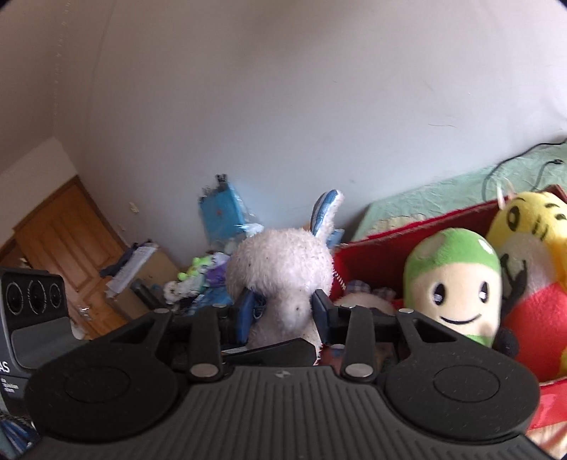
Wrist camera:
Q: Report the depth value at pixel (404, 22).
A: Approx. 14.9 in.
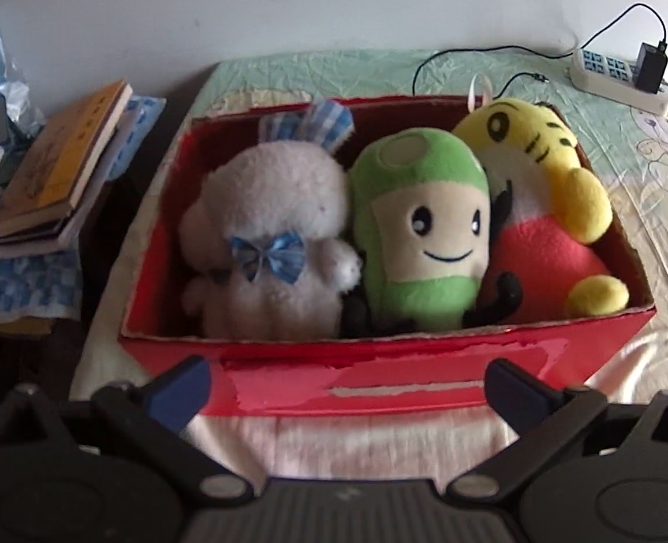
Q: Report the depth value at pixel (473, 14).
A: Approx. 21.9 in.
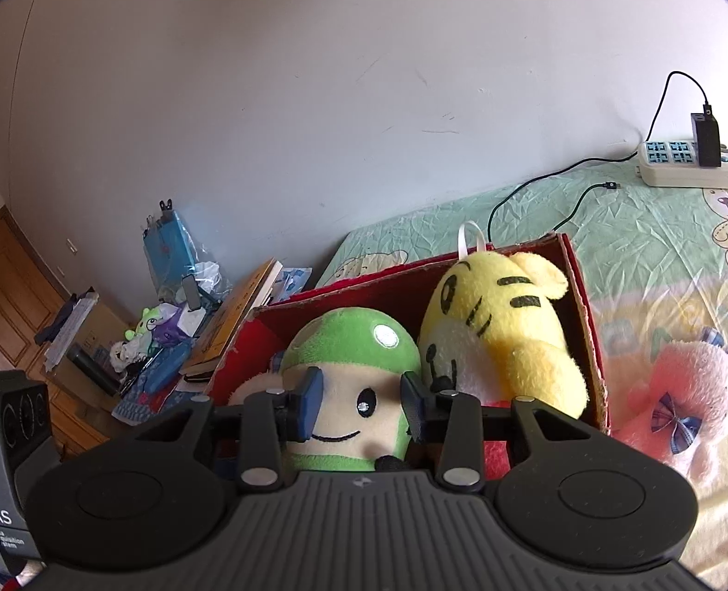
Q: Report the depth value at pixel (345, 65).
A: Approx. 18.8 in.
